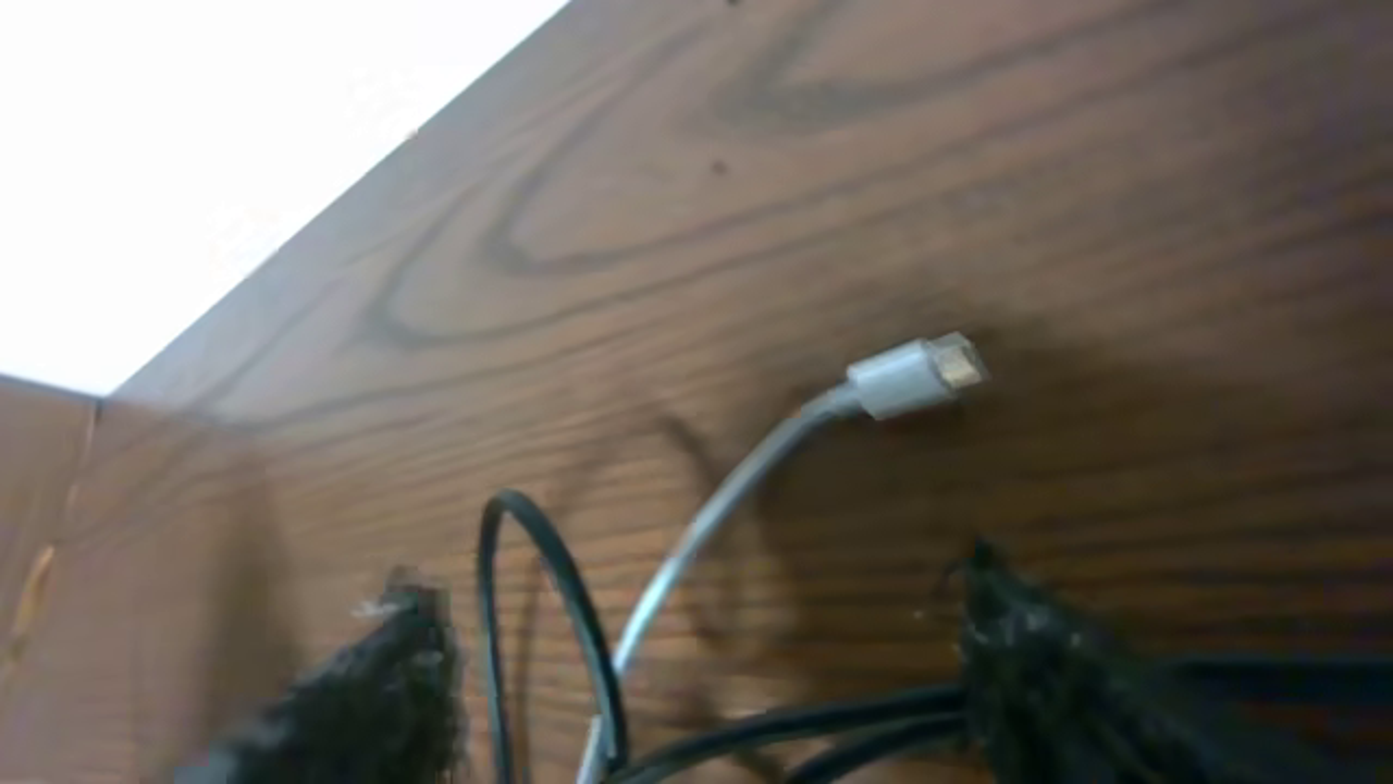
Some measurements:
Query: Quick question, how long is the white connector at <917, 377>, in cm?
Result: 2.5
